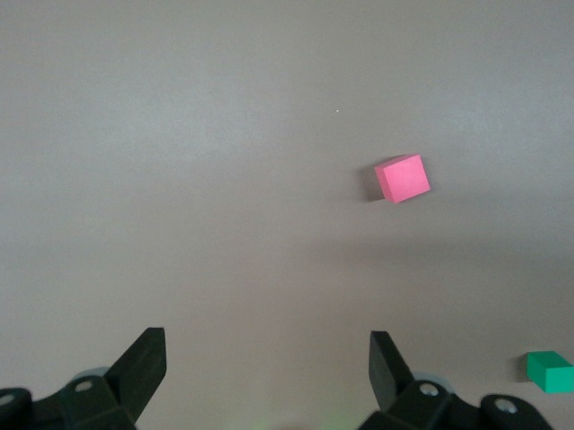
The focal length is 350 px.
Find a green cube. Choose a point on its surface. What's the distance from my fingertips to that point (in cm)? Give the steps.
Where the fingertips would meet: pixel (268, 350), depth ≈ 16.4 cm
Green cube: pixel (549, 369), depth ≈ 60.3 cm
Ahead = object depth − fingertip depth = 60.3 − 16.4 = 43.9 cm
Right of the fingertips ≈ 46.4 cm
Down from the fingertips ≈ 20.1 cm
Straight-line distance = √(ahead² + right² + down²) = √(43.9² + 46.4² + 20.1²) = 67.0 cm
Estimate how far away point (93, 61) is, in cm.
57.4
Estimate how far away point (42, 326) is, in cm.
66.4
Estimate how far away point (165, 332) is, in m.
0.660
